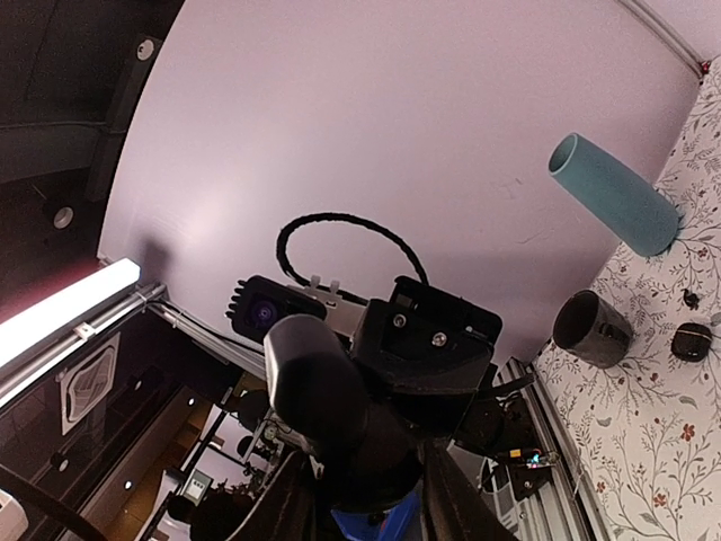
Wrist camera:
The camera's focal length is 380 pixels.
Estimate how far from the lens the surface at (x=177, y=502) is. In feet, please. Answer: 8.4 feet
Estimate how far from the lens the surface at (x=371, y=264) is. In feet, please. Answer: 2.3 feet
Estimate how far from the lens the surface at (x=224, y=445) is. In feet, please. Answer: 12.1 feet
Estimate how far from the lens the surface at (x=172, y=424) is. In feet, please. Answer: 14.6 feet
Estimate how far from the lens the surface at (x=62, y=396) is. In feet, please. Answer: 8.8 feet
